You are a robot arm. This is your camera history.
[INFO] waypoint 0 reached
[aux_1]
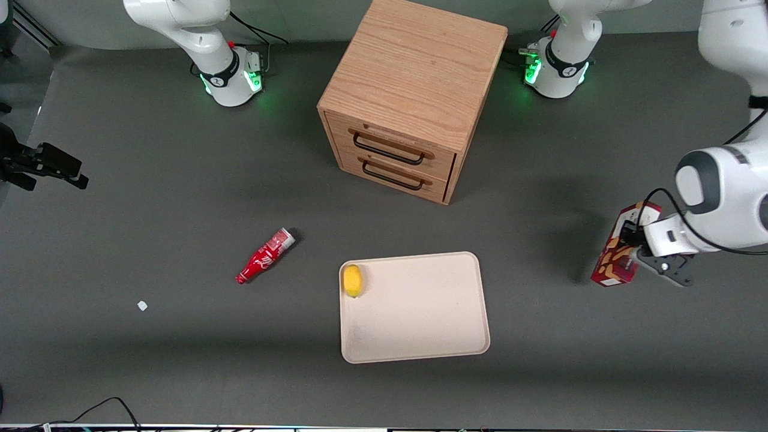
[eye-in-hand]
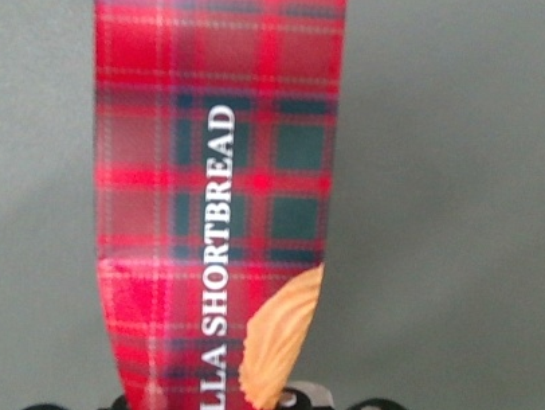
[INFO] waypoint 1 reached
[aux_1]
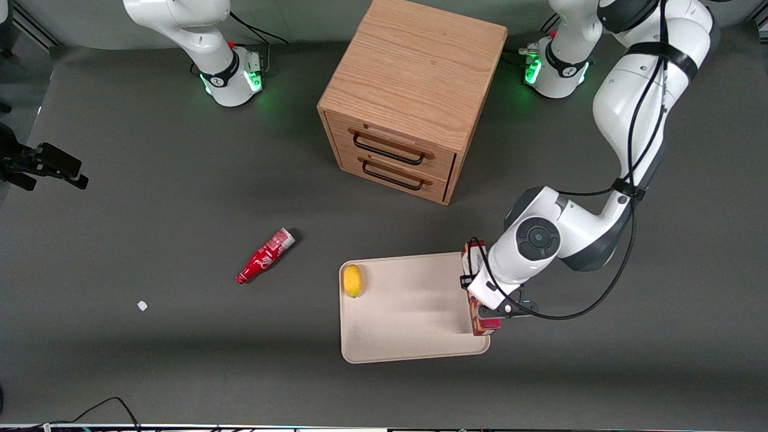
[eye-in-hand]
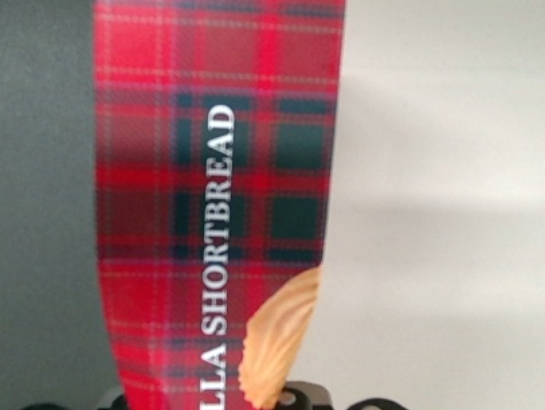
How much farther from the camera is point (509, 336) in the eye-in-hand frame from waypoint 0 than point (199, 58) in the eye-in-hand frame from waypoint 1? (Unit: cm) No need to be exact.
29
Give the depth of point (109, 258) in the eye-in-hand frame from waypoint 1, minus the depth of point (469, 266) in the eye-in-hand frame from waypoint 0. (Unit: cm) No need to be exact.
-27
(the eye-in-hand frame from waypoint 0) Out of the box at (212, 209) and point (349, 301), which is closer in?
box at (212, 209)
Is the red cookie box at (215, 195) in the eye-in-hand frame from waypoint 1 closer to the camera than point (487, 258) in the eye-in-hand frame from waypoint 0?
Yes
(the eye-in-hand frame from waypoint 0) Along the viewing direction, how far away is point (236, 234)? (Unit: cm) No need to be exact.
9
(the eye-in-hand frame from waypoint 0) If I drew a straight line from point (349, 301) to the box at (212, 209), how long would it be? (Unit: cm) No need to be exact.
27
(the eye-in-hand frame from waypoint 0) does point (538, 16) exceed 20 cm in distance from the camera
Yes
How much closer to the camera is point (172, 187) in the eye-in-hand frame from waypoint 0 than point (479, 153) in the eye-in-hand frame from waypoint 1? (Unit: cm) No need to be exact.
18
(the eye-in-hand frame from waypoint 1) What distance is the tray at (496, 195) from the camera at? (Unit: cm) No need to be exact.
26
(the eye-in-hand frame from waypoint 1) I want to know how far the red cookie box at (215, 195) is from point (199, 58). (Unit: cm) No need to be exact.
2
